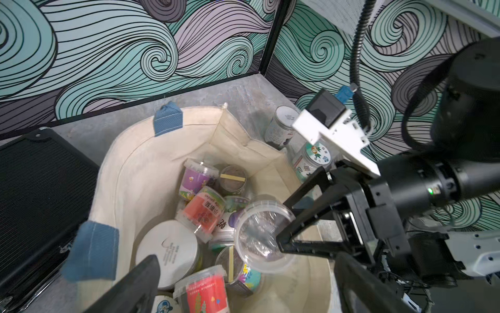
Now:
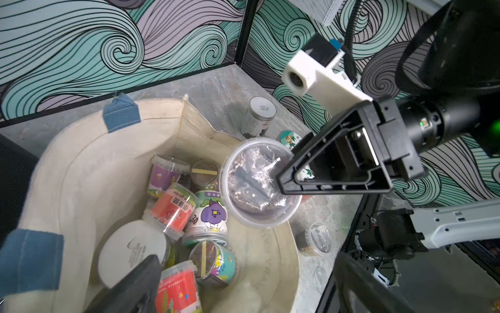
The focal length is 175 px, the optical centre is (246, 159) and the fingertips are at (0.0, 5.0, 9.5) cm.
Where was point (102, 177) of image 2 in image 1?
[144, 177]
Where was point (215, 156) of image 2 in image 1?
[244, 163]
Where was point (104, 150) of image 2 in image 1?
[149, 152]
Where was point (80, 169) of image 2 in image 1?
[129, 169]
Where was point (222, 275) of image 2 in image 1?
[249, 282]
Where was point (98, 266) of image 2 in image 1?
[136, 261]
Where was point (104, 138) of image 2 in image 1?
[150, 141]
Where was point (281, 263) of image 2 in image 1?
[310, 276]
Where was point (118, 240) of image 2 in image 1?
[153, 238]
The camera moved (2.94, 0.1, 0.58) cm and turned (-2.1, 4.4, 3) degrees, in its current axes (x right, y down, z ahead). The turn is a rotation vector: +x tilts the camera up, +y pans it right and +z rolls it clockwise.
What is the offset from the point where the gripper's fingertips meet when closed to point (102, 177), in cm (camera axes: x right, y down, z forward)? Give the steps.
In image 1: (144, 177)
Lens distortion: small
Without the rotation = (144, 177) rotated by (2.1, -4.4, -3) degrees = (127, 177)
Disparity in x = 127 - 102 = 25 px
Pixels from centre = 127 - 246 = -119 px
Depth = (focal length * move right - pixels from centre * move ahead) / disparity = (175 * 2.94 - (-119) * 0.58) / 25 = (514.5 - (-69.02)) / 25 = 583.52 / 25 = 23.3 cm
Right of the camera ≈ -19.2 cm
Down from the camera ≈ 2.2 cm
From the fingertips = (right, down, depth) - fingertips = (-19.2, 2.2, 23.3) - (0.0, 5.0, 9.5) = (-19.2, -2.8, 13.8) cm
Would closing now pinch that exact spot? no
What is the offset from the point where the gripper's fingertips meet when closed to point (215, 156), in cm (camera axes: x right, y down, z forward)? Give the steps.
In image 1: (244, 163)
Lens distortion: small
Without the rotation = (244, 163) rotated by (2.1, -4.4, -3) degrees = (231, 157)
Disparity in x = 231 - 215 = 16 px
Pixels from centre = 231 - 246 = -15 px
Depth = (focal length * move right - pixels from centre * move ahead) / disparity = (175 * 2.94 - (-15) * 0.58) / 16 = (514.5 - (-8.7)) / 16 = 523.2 / 16 = 32.7 cm
Right of the camera = (x - centre x) * depth / focal length = (215 - 246) * 32.7 / 175 = -5.8 cm
Down from the camera = (y - centre y) * depth / focal length = (156 - 159) * 32.7 / 175 = -0.6 cm
From the fingertips = (right, down, depth) - fingertips = (-5.8, -0.6, 32.7) - (0.0, 5.0, 9.5) = (-5.8, -5.6, 23.2) cm
Would closing now pinch that exact spot? no
